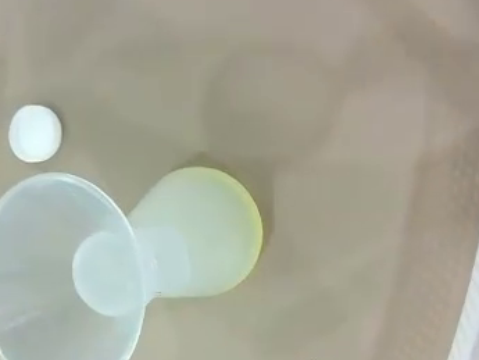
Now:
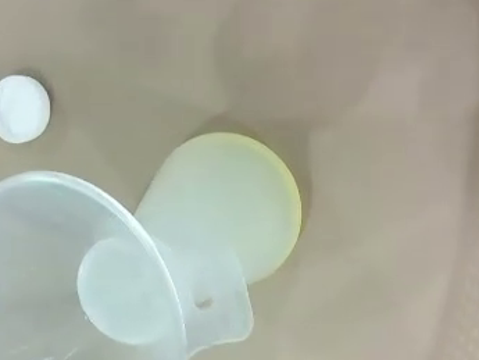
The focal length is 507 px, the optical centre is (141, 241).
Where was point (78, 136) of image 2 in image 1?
[83, 161]
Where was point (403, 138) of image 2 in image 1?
[353, 180]
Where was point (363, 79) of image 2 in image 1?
[323, 130]
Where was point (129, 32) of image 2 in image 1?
[134, 77]
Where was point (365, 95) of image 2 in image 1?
[324, 142]
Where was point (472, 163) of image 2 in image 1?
[413, 204]
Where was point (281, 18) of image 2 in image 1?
[259, 75]
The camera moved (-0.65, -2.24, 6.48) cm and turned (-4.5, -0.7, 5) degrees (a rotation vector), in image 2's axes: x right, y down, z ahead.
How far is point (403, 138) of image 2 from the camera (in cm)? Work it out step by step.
Match in image 1: (353, 180)
Lens distortion: too large to triangulate
Depth ≈ 28.7 cm
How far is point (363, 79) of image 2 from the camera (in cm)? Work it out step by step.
Match in image 1: (323, 130)
Lens distortion: too large to triangulate
Depth ≈ 28.8 cm
